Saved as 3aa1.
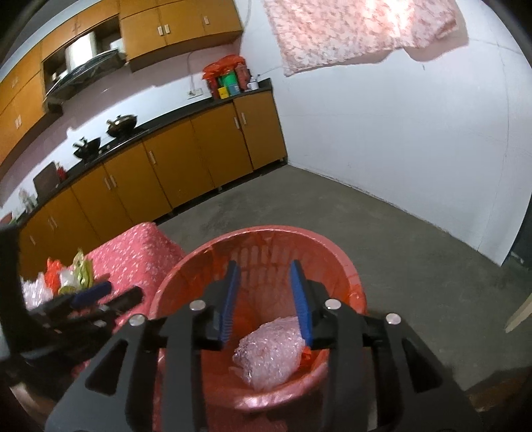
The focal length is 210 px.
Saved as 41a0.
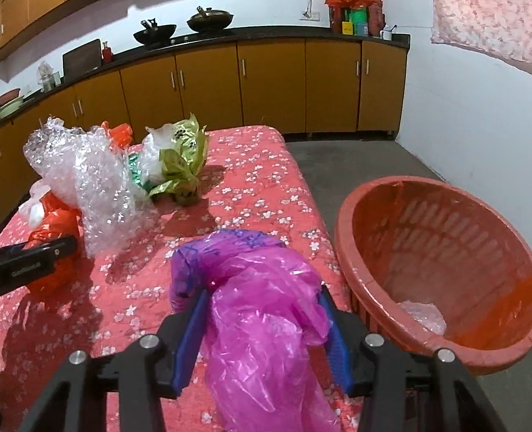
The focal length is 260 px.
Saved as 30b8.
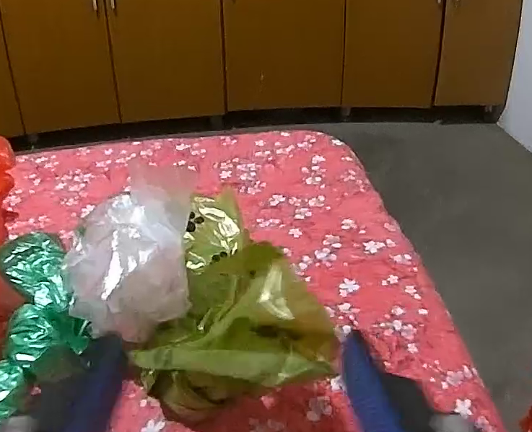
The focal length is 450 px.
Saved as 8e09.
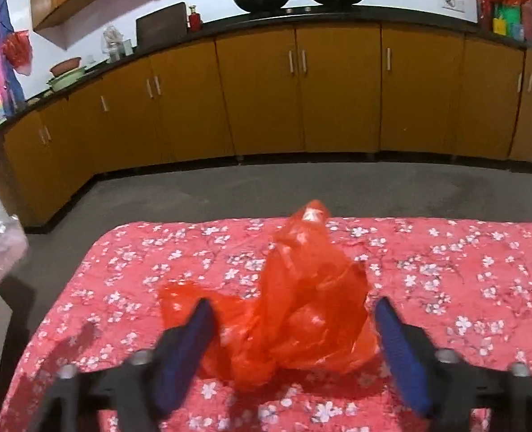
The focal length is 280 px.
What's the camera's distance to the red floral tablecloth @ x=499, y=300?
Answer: The camera is 0.4 feet from the red floral tablecloth @ x=499, y=300.
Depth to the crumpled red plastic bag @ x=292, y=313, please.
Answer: The depth is 0.3 feet.
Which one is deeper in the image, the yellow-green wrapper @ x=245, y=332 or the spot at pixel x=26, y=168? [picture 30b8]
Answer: The spot at pixel x=26, y=168 sits farther back.
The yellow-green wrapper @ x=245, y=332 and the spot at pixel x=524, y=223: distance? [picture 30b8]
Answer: Roughly 4.2 feet in a straight line.
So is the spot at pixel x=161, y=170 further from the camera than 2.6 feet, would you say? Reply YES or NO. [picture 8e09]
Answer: YES
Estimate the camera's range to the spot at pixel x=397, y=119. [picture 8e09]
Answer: Roughly 3.8 feet.
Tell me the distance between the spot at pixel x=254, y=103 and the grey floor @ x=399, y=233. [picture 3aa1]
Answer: Just about 4.8 feet.
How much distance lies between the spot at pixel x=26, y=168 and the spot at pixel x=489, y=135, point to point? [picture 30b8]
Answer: Roughly 5.6 feet.
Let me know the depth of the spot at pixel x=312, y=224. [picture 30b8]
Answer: I'd say 0.9 feet.
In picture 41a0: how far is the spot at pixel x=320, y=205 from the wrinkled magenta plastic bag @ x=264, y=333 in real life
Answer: About 3.6 feet, straight-line.
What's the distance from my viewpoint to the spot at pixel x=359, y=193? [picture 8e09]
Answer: Estimated at 3.7 feet.
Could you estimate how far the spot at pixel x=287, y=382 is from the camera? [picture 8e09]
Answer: 0.4 feet from the camera.
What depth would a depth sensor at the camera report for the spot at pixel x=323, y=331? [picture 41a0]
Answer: Around 0.3 feet.
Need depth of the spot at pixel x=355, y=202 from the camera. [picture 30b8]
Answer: Roughly 1.0 feet.
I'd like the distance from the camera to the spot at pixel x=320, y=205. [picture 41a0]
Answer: The depth is 3.7 feet.
